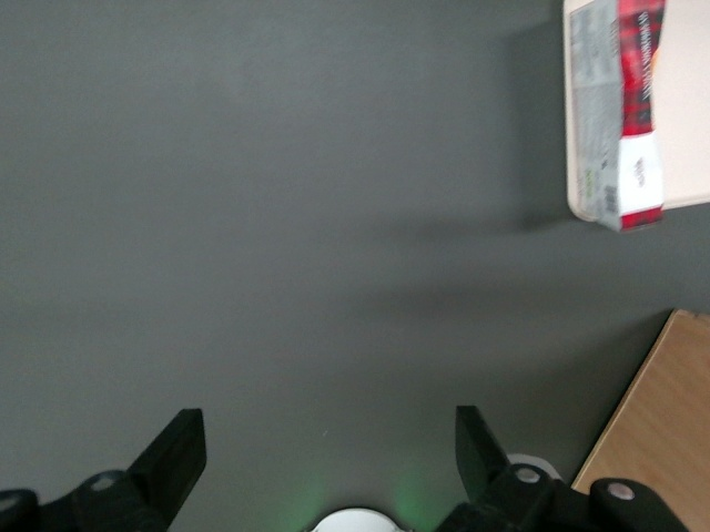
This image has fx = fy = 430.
The range from the camera to point x=506, y=194 is 49.9 cm.
Out of point x=616, y=90 and point x=373, y=370, closest to the camera is point x=616, y=90.
In camera coordinates, point x=286, y=43 has a depth of 45.2 cm.
